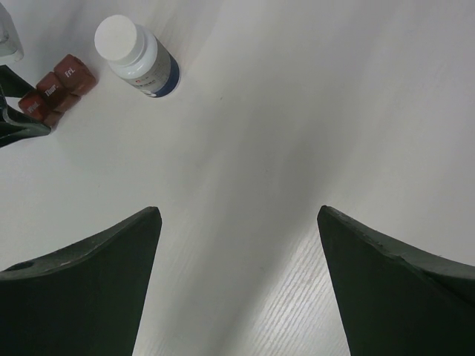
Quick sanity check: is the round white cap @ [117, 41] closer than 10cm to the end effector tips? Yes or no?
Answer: No.
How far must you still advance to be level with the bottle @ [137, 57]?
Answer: 0.154m.
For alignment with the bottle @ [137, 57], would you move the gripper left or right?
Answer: Left.
